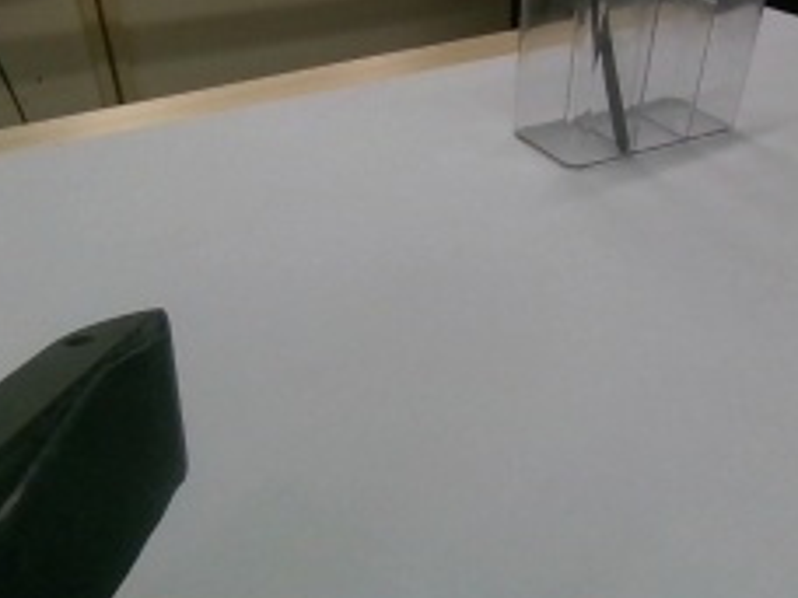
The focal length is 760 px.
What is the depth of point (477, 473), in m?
0.230
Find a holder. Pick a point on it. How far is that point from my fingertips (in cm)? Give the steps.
Where the fingertips would meet: pixel (527, 337), depth: about 11.4 cm
Holder: pixel (638, 22), depth: about 37.1 cm
Ahead = object depth - fingertip depth = 37.1 - 11.4 = 25.7 cm
Right of the fingertips: about 7.6 cm
Down from the fingertips: about -13.7 cm
Distance = sqrt(ahead^2 + right^2 + down^2) = sqrt(25.7^2 + 7.6^2 + (-13.7)^2) = 30.1 cm
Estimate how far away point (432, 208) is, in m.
0.363
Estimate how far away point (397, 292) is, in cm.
30.6
